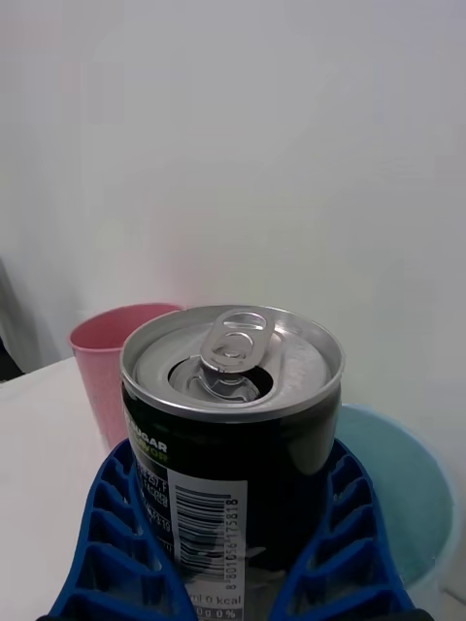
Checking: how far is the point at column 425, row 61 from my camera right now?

9.9 in.

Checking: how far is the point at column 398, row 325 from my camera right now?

12.9 in.

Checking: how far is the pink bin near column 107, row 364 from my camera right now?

18.3 in.

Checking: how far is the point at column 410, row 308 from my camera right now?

12.4 in.

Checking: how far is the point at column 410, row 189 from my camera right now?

11.2 in.

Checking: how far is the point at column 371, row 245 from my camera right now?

12.7 in.

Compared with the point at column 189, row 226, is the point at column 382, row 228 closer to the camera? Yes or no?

Yes.

